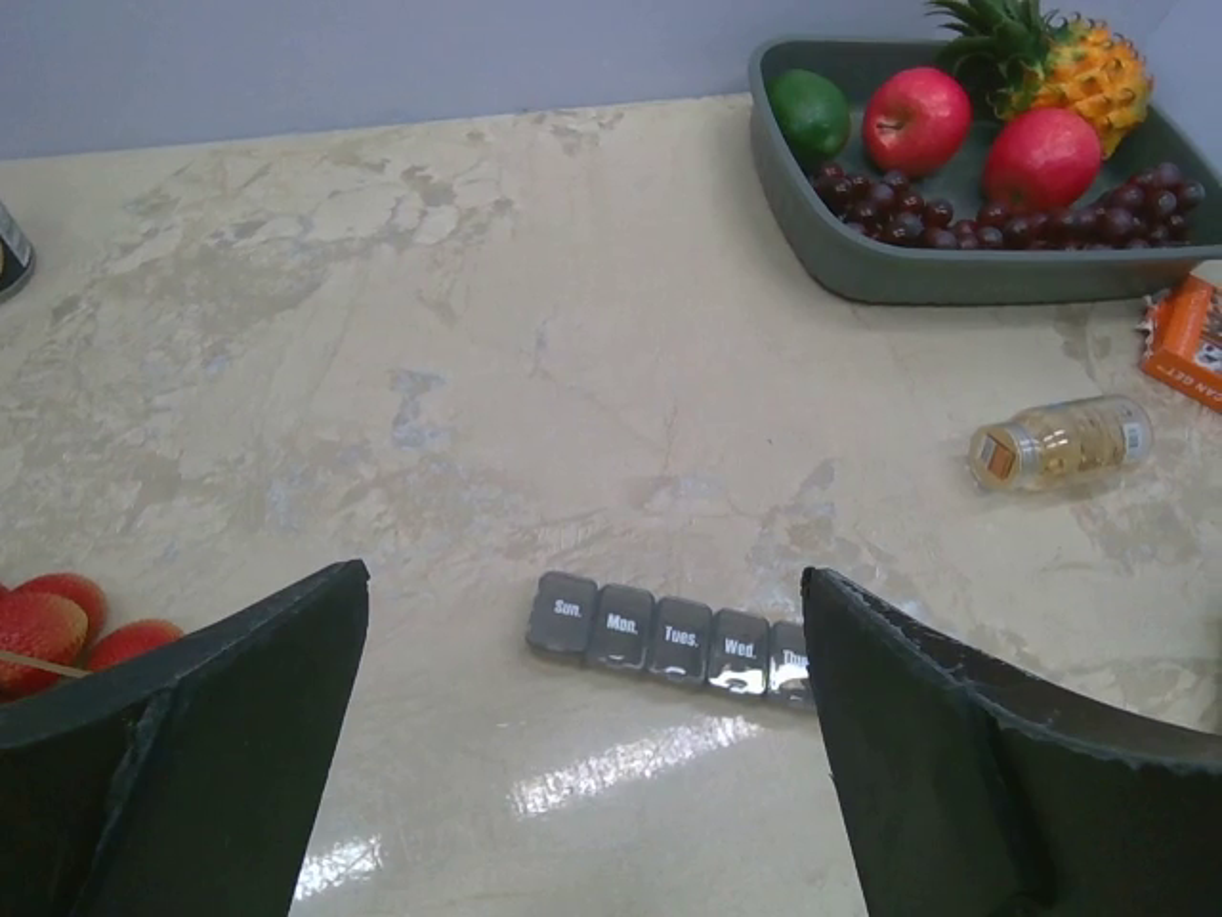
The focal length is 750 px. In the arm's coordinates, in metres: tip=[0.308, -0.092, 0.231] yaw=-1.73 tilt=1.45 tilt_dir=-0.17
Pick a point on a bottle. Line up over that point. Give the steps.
Bottle: at (1072, 440)
Spot straight below the gripper: (550, 798)
Error right in the image ≈ 0.282 m
Error up in the image ≈ 0.184 m
Image right, in the arm's axes = (cos(yaw), sin(yaw)) = (cos(-1.73), sin(-1.73)) = (-0.159, -0.987)
Image up, in the arm's axes = (-sin(yaw), cos(yaw)) = (0.987, -0.159)
Move = error right × image right + error up × image up = 0.282 × (-0.159, -0.987) + 0.184 × (0.987, -0.159) = (0.137, -0.308) m
Goal = tip + move = (0.308, -0.092) + (0.137, -0.308) = (0.445, -0.400) m
Distance to move = √(0.137² + (-0.308)²) = 0.337 m
Already lined up (within 0.02 m)? 0.337 ≥ 0.02, so no
